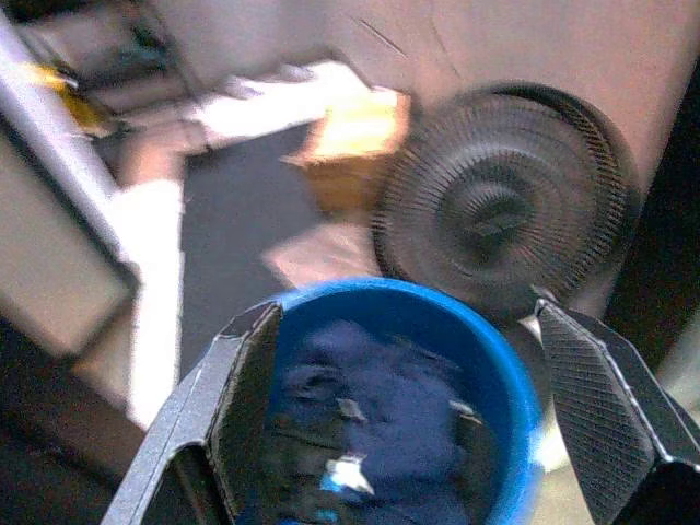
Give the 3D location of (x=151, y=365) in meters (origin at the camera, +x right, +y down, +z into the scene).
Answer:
(-0.518, 0.264, 1.138)

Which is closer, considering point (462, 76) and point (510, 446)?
point (510, 446)

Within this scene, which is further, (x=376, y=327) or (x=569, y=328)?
(x=376, y=327)

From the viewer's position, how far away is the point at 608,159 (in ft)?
1.748

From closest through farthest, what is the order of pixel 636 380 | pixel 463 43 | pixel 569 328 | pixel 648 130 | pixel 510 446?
1. pixel 636 380
2. pixel 569 328
3. pixel 510 446
4. pixel 648 130
5. pixel 463 43

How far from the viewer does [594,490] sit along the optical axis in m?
0.082

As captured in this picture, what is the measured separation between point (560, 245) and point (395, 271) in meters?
0.221

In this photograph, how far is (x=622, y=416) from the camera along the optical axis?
74 mm

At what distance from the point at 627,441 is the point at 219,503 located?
0.222ft

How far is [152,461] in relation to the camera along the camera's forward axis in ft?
0.217

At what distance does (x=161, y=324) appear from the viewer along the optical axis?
1232 millimetres

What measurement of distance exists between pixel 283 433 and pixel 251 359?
469mm

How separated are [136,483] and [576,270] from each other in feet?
2.047

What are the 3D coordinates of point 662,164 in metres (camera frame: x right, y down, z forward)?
(0.362, -0.115, 0.523)

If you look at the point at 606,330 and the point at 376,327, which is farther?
the point at 376,327

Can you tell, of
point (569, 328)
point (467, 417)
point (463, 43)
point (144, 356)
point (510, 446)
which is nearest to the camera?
point (569, 328)

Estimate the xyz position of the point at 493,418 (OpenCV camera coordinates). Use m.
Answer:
(0.128, 0.143, 0.411)

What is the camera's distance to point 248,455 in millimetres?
87

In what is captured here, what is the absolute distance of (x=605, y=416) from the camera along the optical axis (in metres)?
0.079

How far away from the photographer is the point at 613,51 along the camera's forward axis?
59.6 centimetres

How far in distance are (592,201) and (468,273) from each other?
0.586ft

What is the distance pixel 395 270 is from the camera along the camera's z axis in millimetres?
606

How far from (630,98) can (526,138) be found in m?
0.184
